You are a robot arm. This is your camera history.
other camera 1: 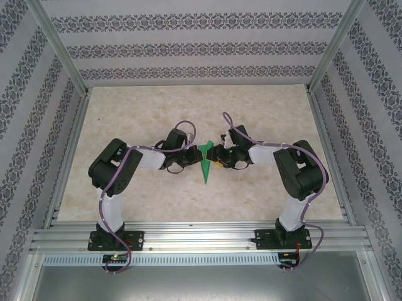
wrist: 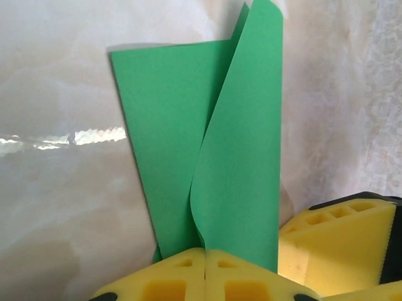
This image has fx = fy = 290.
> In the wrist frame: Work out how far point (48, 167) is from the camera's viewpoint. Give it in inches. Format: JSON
{"value_in": 2.5}
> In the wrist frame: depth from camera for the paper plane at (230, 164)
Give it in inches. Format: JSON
{"value_in": 3.9}
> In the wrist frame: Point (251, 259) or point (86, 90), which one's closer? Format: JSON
{"value": "point (86, 90)"}
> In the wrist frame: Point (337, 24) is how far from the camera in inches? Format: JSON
{"value_in": 6.9}
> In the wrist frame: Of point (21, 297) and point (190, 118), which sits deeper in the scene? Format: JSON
{"value": "point (190, 118)"}
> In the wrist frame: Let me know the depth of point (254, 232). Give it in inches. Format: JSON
{"value_in": 4.3}
